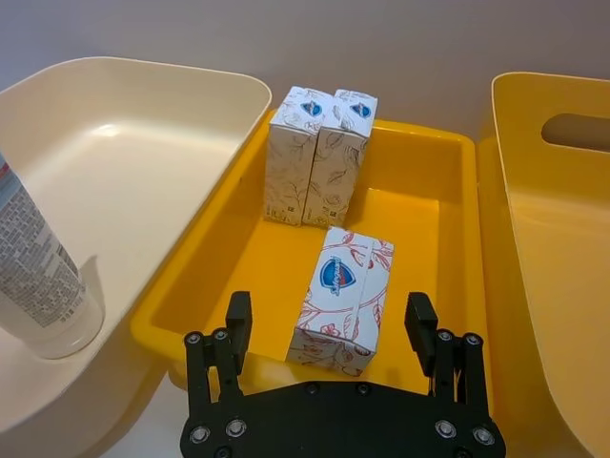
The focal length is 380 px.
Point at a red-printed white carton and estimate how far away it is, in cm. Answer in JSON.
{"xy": [341, 297], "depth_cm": 16.4}
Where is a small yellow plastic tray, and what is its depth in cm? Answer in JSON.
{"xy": [414, 215], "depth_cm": 34.7}
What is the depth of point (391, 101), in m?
0.353
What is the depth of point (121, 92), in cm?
41.5
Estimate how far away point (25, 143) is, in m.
0.369
